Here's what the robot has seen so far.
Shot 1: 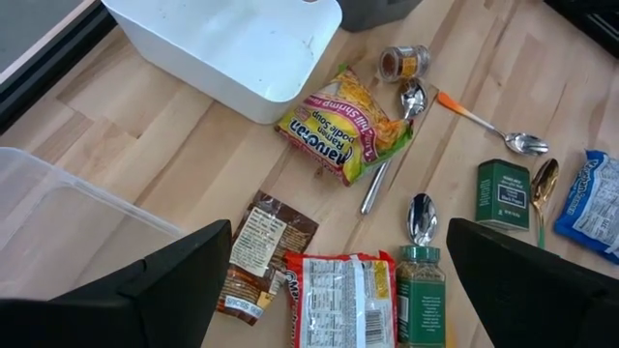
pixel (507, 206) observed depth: 38.1 cm
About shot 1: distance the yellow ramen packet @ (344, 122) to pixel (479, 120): 23.4 cm
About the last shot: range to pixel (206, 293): 8.7 cm
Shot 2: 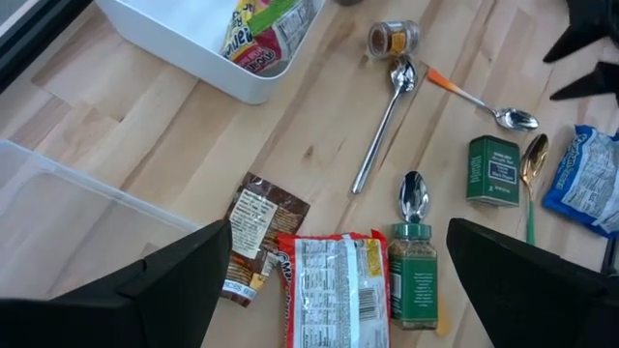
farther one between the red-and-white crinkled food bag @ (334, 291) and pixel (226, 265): The red-and-white crinkled food bag @ (334, 291)
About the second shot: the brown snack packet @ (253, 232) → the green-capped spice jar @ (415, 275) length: 17.1 cm
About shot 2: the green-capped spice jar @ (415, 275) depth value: 32.1 cm
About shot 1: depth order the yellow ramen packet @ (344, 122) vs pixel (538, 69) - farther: Pixel (538, 69)
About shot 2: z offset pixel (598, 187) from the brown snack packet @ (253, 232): 11.3 cm
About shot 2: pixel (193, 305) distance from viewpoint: 8.1 cm
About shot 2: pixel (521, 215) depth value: 42.3 cm
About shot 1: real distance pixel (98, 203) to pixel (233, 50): 21.8 cm
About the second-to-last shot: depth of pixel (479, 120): 43.6 cm
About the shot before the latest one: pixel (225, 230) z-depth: 10.2 cm
